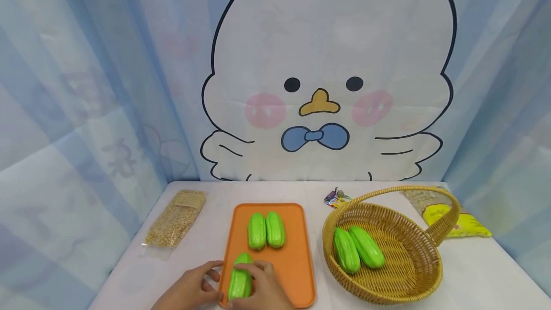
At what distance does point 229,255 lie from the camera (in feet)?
1.762

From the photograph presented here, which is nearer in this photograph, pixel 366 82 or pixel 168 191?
pixel 366 82

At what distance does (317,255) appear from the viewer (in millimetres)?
542

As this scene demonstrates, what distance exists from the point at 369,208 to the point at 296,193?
0.781 ft

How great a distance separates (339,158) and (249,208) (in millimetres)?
351

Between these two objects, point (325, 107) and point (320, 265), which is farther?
point (325, 107)

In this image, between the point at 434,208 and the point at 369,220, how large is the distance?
7.78 inches

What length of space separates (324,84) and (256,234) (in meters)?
0.476

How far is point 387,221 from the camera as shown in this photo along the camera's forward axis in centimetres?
60.0

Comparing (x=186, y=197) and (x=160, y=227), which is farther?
(x=186, y=197)

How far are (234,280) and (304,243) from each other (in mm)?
205

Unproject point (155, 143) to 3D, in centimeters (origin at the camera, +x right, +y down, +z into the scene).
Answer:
(-38.9, -4.1, 68.3)

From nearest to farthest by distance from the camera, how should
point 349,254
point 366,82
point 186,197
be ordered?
1. point 349,254
2. point 366,82
3. point 186,197

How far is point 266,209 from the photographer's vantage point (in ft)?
2.184

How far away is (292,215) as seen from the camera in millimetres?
646

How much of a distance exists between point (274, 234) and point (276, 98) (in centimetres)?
39.5

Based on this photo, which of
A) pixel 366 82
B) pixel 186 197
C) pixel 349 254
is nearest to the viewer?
pixel 349 254

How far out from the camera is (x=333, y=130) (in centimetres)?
66.8

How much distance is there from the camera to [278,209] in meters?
0.667

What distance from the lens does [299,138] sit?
2.209 feet

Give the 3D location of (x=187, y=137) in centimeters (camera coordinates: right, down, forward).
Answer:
(-27.2, -6.1, 65.3)

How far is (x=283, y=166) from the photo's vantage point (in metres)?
0.747

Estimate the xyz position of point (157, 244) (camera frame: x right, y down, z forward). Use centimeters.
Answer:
(-31.2, 26.1, 55.3)
